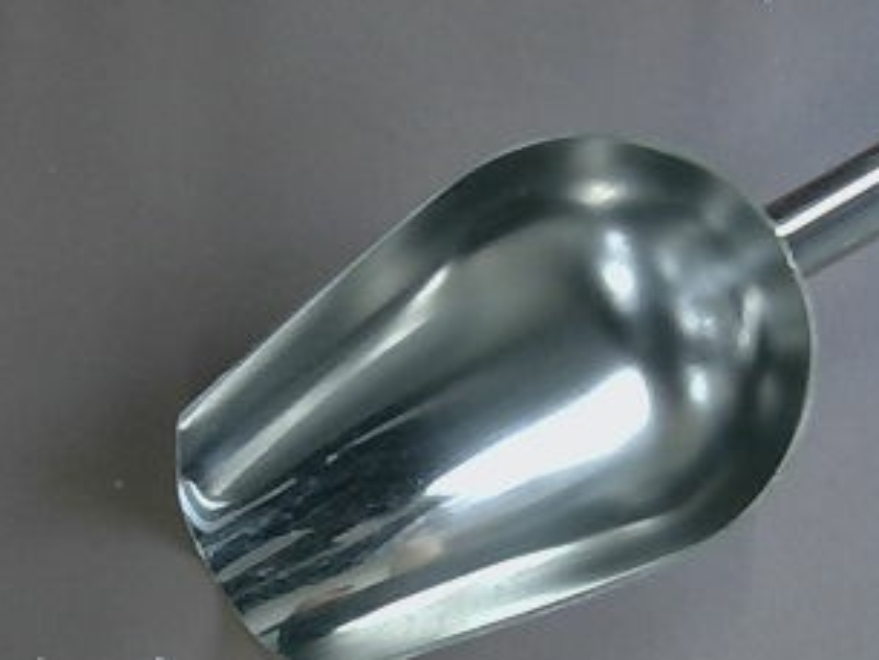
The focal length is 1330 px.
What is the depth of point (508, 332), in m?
0.30
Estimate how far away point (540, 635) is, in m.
0.32
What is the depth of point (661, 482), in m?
0.30
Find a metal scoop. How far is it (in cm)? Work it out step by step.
Pixel: (551, 381)
Opposite edges: (586, 137), (780, 461)
Apparent size = √((780 − 586)² + (461 − 137)²) = 378 px
Real size ≈ 8.3 cm
Distance = focal length × real size ÷ apparent size = 1330 × 8.3 ÷ 378 = 29.2 cm
